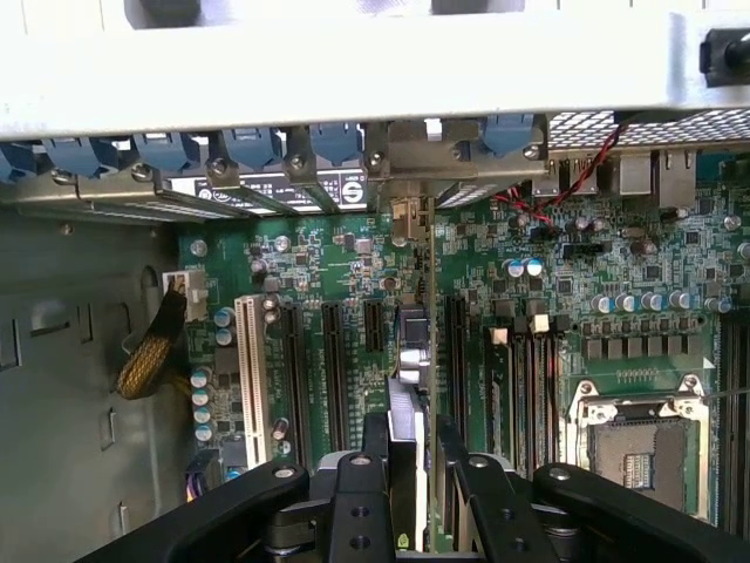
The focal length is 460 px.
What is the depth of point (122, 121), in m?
0.077
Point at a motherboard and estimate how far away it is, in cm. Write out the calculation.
Position in the image: (587, 317)
Edges: (189, 338), (736, 338)
Span in pixels = 736 - 189 = 547 px
Real span ≈ 27.9 cm
Depth = focal length · real span / span in pixels = 460 · 27.9 / 547 = 23.5 cm
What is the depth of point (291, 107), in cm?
7.7
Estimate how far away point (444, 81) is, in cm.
7.7
